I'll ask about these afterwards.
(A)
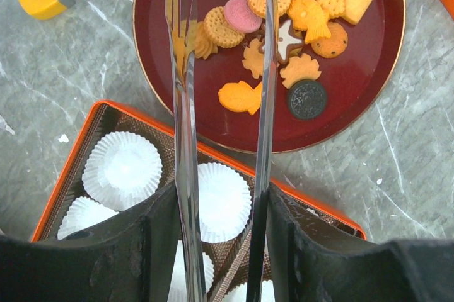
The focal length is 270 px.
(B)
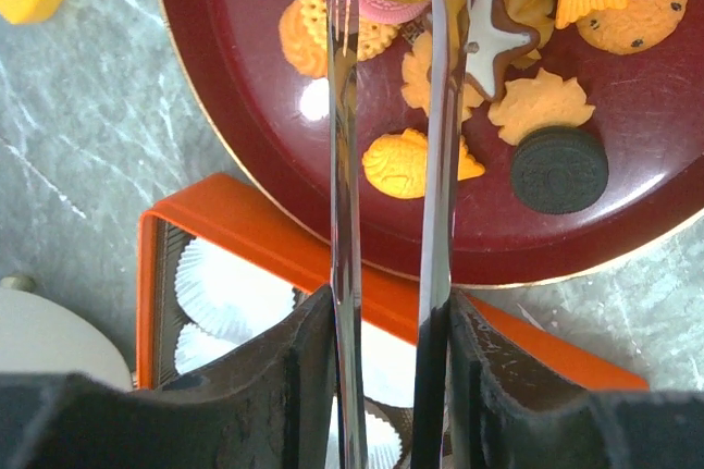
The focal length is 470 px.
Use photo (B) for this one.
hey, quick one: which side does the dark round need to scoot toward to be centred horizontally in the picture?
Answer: left
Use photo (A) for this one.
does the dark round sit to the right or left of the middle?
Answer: right
